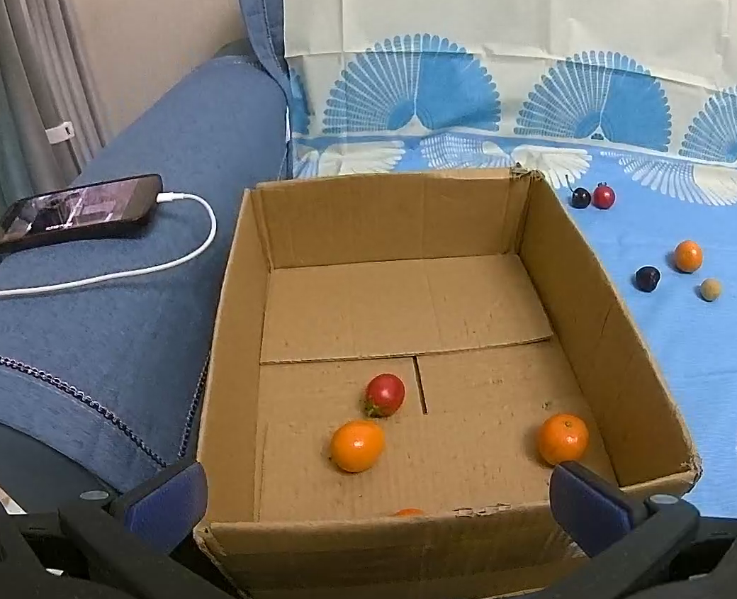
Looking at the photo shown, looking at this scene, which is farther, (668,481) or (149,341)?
(149,341)

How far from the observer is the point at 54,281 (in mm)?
345

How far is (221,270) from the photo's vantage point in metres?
0.464

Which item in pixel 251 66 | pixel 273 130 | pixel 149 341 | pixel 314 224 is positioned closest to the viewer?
pixel 149 341

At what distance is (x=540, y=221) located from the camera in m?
0.493

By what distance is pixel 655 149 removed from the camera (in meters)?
0.770

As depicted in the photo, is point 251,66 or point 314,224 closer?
point 314,224

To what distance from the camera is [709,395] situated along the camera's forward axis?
42.7 centimetres

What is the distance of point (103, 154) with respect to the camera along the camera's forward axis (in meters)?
0.521

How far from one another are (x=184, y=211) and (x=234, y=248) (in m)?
0.072

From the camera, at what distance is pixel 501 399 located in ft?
1.364

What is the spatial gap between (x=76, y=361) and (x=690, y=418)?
1.651 ft

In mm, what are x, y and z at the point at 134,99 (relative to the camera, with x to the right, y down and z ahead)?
(-508, -441, 1010)

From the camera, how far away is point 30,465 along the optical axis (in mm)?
287

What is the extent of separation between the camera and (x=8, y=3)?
0.577 m

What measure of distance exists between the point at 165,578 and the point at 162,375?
1.059 ft

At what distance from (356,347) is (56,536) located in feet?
1.280

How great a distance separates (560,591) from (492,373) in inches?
15.10

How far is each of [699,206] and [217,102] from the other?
0.693 meters

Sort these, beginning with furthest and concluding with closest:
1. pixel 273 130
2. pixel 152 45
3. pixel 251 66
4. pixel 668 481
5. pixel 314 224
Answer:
pixel 152 45, pixel 251 66, pixel 273 130, pixel 314 224, pixel 668 481

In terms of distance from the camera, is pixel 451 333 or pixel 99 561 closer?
pixel 99 561

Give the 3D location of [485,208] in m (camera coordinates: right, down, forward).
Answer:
(0.116, -0.092, 0.516)

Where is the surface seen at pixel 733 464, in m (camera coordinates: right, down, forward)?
(0.322, 0.140, 0.366)
